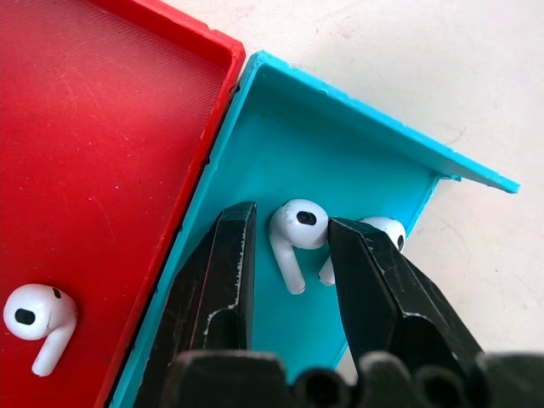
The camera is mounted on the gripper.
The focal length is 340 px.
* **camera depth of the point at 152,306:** 9.1 cm
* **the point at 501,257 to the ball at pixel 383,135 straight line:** no ball visible
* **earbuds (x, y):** 297,224
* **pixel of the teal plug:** not visible
